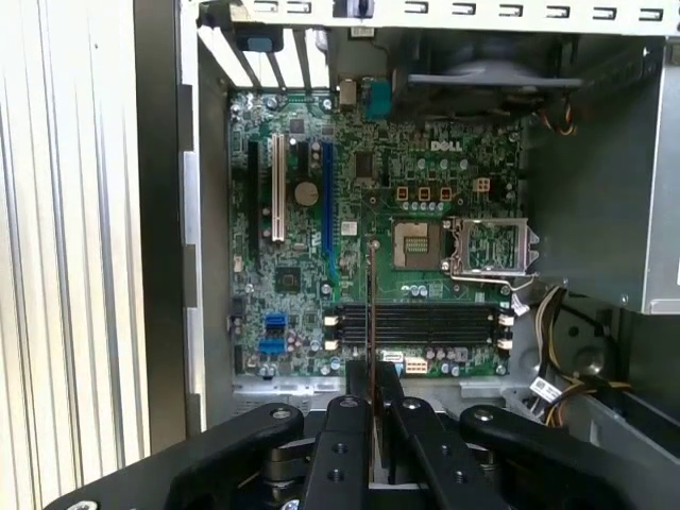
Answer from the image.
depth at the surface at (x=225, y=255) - 35 centimetres
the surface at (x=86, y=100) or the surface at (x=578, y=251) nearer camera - the surface at (x=578, y=251)
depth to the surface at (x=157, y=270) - 20 centimetres
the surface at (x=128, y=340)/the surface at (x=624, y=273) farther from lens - the surface at (x=128, y=340)
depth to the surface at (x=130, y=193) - 36 centimetres
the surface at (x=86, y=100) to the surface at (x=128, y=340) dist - 21 centimetres
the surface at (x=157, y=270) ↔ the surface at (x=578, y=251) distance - 27 centimetres
